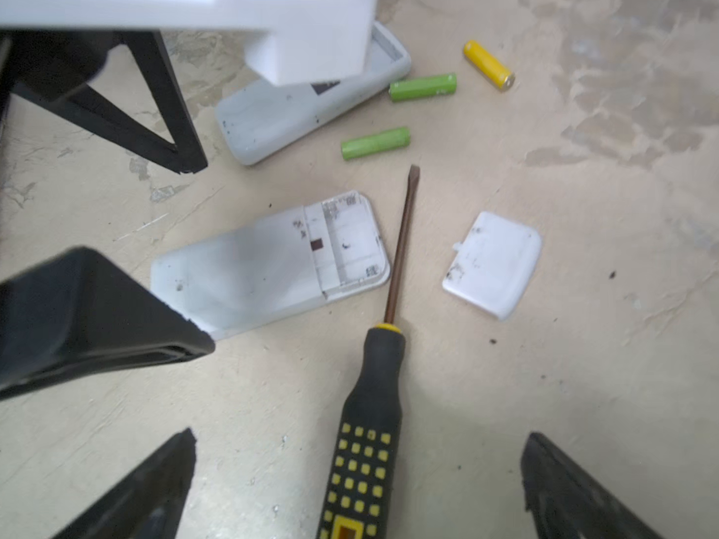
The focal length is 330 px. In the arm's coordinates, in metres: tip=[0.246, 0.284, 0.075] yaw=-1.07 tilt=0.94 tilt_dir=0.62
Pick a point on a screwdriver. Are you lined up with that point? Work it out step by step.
Screwdriver: at (369, 416)
Going straight down, the gripper lands at: (370, 454)
Offset right in the image ≈ 0.000 m
Offset up in the image ≈ 0.013 m
Image right, in the arm's axes = (cos(yaw), sin(yaw)) = (cos(-1.07), sin(-1.07)) = (0.480, -0.877)
Image up, in the arm's axes = (-sin(yaw), cos(yaw)) = (0.877, 0.480)
Move = offset right × image right + offset up × image up = 0.000 × (0.480, -0.877) + 0.013 × (0.877, 0.480) = (0.011, 0.006) m
New position = tip + move = (0.246, 0.284) + (0.011, 0.006) = (0.257, 0.290) m
Distance to move = √(0.011² + 0.006²) = 0.013 m
Lined up (within 0.02 m)? 0.013 < 0.02, so yes
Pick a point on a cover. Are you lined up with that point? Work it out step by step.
Cover: at (492, 262)
Going straight down, the gripper lands at: (370, 454)
Offset right in the image ≈ 0.062 m
Offset up in the image ≈ 0.079 m
Image right, in the arm's axes = (cos(yaw), sin(yaw)) = (cos(-1.07), sin(-1.07)) = (0.480, -0.877)
Image up, in the arm's axes = (-sin(yaw), cos(yaw)) = (0.877, 0.480)
Move = offset right × image right + offset up × image up = 0.062 × (0.480, -0.877) + 0.079 × (0.877, 0.480) = (0.099, -0.016) m
New position = tip + move = (0.246, 0.284) + (0.099, -0.016) = (0.345, 0.268) m
Distance to move = √(0.099² + (-0.016)²) = 0.100 m
Lined up (within 0.02 m)? 0.100 ≥ 0.02, so no
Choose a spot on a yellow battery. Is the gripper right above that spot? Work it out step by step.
Yellow battery: at (488, 64)
Going straight down, the gripper lands at: (370, 454)
Offset right in the image ≈ 0.080 m
Offset up in the image ≈ 0.208 m
Image right, in the arm's axes = (cos(yaw), sin(yaw)) = (cos(-1.07), sin(-1.07)) = (0.480, -0.877)
Image up, in the arm's axes = (-sin(yaw), cos(yaw)) = (0.877, 0.480)
Move = offset right × image right + offset up × image up = 0.080 × (0.480, -0.877) + 0.208 × (0.877, 0.480) = (0.221, 0.030) m
New position = tip + move = (0.246, 0.284) + (0.221, 0.030) = (0.467, 0.314) m
Distance to move = √(0.221² + 0.030²) = 0.223 m
Lined up (within 0.02 m)? 0.223 ≥ 0.02, so no
